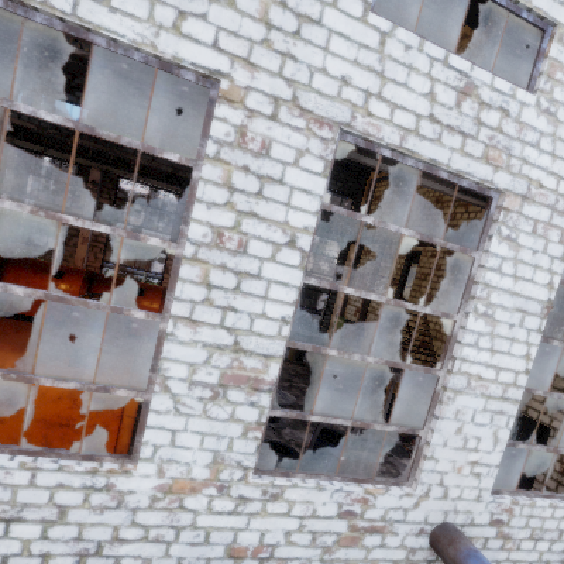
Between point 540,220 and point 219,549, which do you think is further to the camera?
point 540,220

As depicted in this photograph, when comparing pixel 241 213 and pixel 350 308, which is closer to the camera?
pixel 241 213

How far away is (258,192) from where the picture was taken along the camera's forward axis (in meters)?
6.10

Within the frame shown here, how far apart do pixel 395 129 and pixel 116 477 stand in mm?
6097

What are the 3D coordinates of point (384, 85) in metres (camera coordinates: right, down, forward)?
(1.42, -2.63, 6.35)

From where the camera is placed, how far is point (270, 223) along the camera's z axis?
6.18 m

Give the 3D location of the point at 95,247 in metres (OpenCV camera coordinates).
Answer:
(-8.82, -1.49, 22.95)

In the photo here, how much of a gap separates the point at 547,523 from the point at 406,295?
25209 mm

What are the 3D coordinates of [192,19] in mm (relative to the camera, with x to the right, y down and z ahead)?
(-996, -3004, 5747)

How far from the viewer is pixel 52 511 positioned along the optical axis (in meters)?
5.89

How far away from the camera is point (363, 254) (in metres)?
24.9

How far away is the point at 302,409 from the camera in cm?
1469

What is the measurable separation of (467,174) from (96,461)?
669 cm

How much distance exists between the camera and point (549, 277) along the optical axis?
24.1 ft

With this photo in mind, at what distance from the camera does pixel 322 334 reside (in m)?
26.1

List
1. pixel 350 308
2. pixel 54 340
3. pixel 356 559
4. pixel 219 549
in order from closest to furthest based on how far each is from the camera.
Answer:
pixel 219 549 → pixel 356 559 → pixel 54 340 → pixel 350 308

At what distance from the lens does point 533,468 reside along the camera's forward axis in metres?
11.9

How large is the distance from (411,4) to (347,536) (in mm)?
11243

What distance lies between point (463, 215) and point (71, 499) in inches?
610

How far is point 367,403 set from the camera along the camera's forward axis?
17301 mm

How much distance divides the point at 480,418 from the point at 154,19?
738cm

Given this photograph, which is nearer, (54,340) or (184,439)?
(184,439)

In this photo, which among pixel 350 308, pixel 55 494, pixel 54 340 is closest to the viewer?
pixel 55 494
